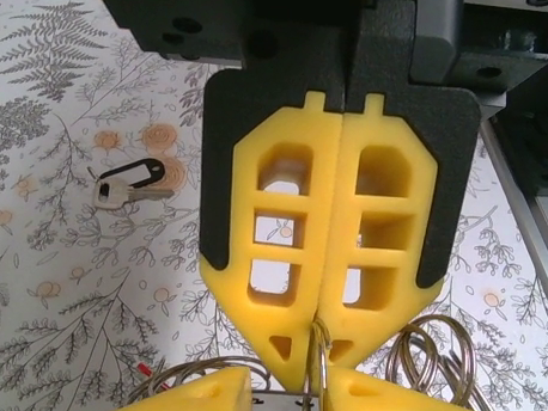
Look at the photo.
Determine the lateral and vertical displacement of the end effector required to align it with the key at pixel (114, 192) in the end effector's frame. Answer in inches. 4.5 in left, 2.1 in down
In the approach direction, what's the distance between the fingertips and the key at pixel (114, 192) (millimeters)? 228 mm
